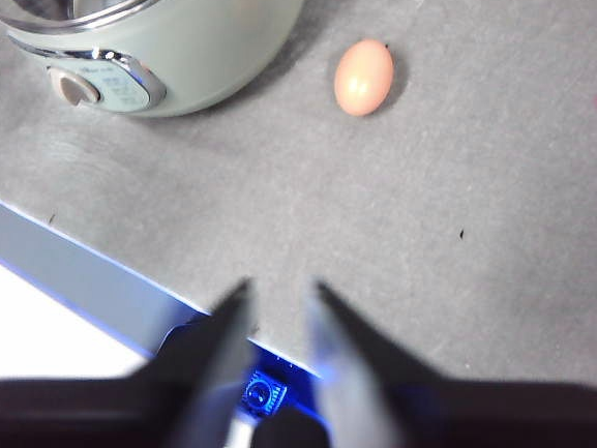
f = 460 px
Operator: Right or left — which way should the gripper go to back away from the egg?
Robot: left
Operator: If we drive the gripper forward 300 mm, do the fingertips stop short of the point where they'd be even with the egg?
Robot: No
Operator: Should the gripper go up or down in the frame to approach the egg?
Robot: up
